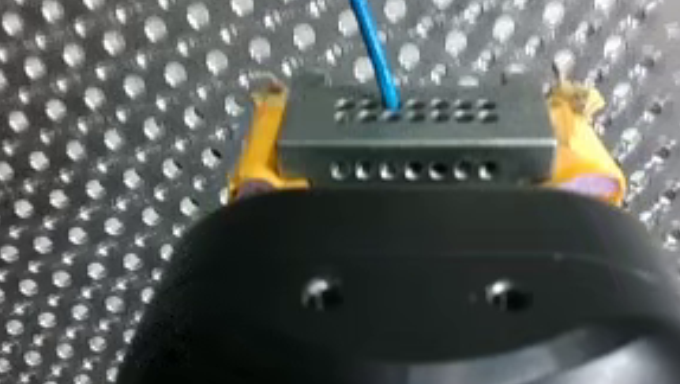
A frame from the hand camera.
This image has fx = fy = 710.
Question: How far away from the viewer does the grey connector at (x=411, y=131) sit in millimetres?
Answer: 121

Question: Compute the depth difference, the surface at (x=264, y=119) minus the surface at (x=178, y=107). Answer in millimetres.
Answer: -189

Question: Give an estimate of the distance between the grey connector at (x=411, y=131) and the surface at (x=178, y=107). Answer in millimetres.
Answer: 220

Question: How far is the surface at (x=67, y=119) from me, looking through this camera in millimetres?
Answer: 333

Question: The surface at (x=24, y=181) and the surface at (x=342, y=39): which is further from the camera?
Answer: surface at (x=24, y=181)

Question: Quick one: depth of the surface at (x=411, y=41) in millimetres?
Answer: 294

